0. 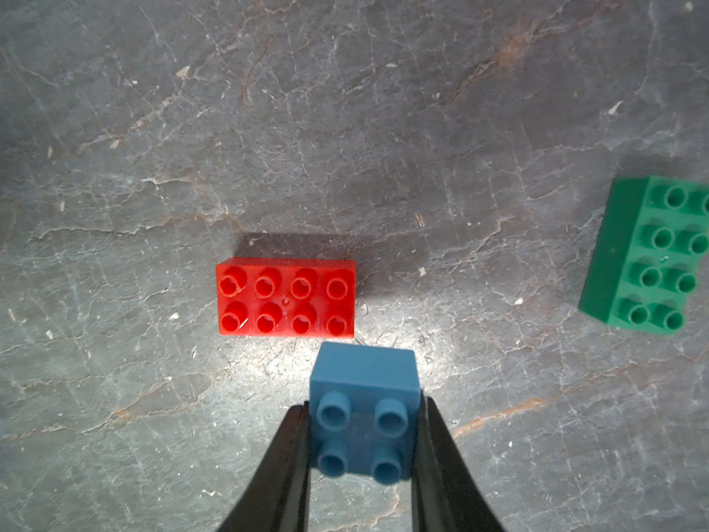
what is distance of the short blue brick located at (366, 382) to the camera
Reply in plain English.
From the viewpoint of this photo, the short blue brick located at (366, 382) is 0.087 meters away.
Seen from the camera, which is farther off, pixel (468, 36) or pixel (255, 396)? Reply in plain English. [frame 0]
Of pixel (468, 36) and pixel (255, 396), the one with the larger depth is pixel (255, 396).
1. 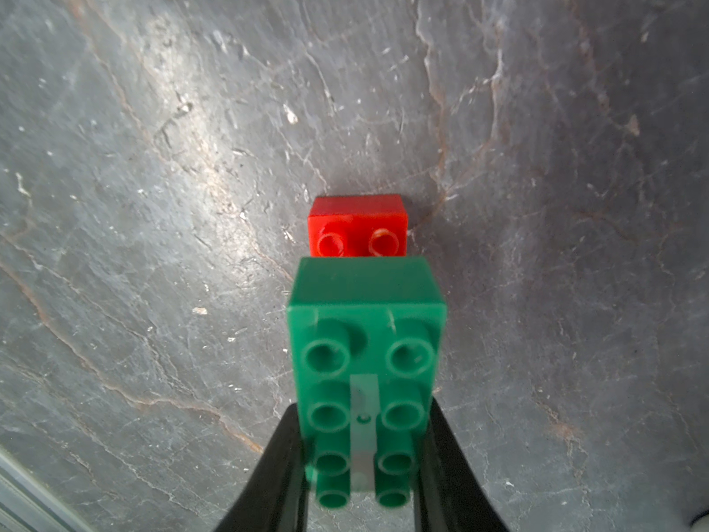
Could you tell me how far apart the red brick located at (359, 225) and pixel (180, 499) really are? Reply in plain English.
In the real scene, the red brick located at (359, 225) and pixel (180, 499) are separated by 0.213 meters, point to point.
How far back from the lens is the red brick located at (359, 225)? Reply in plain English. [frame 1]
The depth of the red brick located at (359, 225) is 0.095 meters.
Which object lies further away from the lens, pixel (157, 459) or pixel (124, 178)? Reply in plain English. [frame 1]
Of the pair pixel (157, 459) and pixel (124, 178), the one farther out is pixel (157, 459).
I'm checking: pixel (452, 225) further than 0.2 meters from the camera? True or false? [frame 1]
false
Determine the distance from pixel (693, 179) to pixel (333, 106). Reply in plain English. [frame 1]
The straight-line distance between pixel (693, 179) and pixel (333, 106) is 0.143 meters.
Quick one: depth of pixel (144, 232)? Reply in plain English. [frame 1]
Pixel (144, 232) sits 0.121 meters from the camera.
